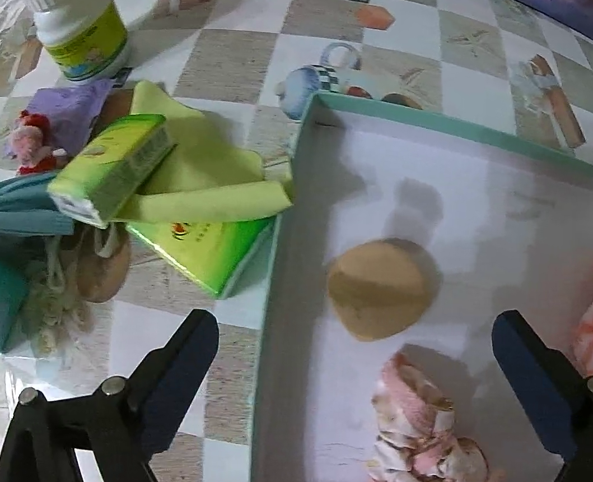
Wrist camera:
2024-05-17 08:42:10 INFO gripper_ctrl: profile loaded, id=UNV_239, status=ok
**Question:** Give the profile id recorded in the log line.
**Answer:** UNV_239

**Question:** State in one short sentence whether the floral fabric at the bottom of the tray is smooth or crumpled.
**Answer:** It is crumpled.

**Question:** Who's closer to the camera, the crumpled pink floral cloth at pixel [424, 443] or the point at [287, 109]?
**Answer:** the crumpled pink floral cloth at pixel [424, 443]

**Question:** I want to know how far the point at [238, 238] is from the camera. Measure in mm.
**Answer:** roughly 165 mm

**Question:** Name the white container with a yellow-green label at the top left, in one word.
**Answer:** Bottle

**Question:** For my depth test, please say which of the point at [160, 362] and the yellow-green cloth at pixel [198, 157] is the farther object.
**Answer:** the yellow-green cloth at pixel [198, 157]

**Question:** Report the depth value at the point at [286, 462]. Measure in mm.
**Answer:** roughly 159 mm

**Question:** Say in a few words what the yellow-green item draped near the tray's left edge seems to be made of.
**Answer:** Soft fabric

